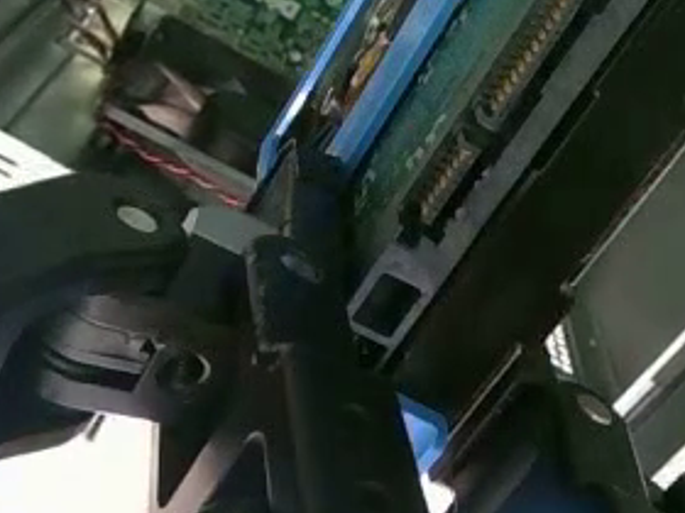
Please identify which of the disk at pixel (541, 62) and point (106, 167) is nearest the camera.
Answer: the disk at pixel (541, 62)
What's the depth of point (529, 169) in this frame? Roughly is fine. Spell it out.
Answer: thirteen centimetres
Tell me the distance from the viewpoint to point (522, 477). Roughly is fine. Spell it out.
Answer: twelve centimetres
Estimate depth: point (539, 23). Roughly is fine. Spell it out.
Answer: twelve centimetres
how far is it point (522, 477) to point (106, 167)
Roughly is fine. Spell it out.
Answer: twenty-one centimetres
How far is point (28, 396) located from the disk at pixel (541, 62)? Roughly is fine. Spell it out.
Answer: seven centimetres
